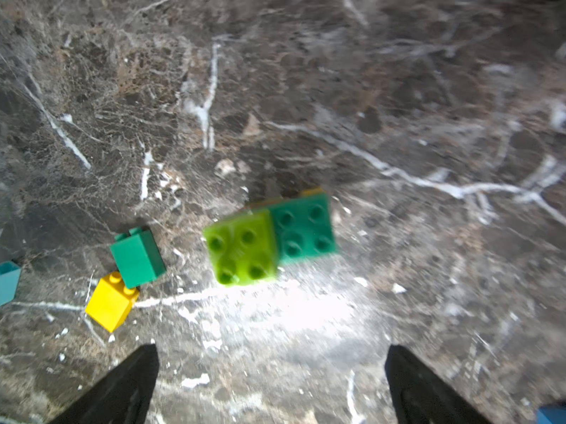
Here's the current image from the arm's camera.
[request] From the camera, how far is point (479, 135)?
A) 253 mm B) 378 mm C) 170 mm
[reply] C
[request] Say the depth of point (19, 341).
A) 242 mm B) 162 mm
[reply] A
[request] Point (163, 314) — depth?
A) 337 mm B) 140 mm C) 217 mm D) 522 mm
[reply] C
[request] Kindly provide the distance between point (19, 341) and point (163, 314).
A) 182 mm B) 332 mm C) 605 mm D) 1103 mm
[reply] A
